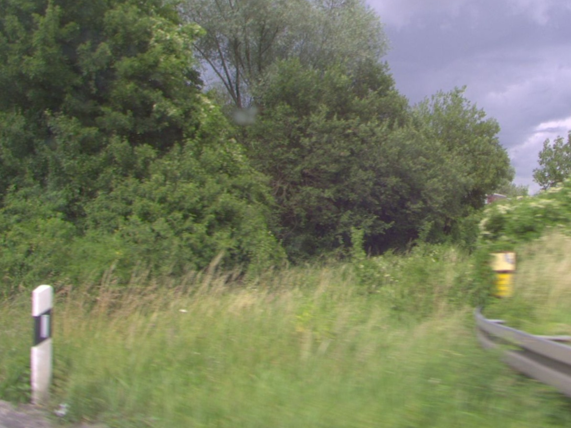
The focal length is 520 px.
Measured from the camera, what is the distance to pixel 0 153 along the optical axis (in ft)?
42.9

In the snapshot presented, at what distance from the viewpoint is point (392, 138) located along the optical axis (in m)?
18.0

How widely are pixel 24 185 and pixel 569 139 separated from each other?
4064 centimetres

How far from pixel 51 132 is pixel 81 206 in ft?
10.0

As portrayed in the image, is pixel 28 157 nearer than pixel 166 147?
Yes

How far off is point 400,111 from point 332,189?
5.76 metres

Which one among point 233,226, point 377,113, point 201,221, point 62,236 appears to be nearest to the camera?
point 62,236

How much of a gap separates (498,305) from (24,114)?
1281 cm

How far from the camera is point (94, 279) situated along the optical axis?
931 centimetres

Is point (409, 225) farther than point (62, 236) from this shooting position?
Yes

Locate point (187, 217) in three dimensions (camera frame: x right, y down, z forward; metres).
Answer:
(-2.13, 0.07, 12.03)

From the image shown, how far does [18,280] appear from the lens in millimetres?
11445

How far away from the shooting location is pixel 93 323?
8.00 metres

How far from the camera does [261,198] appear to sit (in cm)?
1616

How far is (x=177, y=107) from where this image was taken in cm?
1320

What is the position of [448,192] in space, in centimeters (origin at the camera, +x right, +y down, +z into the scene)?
(723, -93, 2212)

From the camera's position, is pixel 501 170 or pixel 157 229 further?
pixel 501 170

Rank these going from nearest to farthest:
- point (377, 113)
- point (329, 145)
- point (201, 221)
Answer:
point (201, 221), point (329, 145), point (377, 113)

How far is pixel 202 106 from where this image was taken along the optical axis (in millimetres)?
13993

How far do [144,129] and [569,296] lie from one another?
35.1 feet

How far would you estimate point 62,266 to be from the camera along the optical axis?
1108 centimetres

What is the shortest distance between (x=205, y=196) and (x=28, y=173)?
3663 mm

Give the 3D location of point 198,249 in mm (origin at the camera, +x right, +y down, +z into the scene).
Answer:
(-1822, 738, 11518)
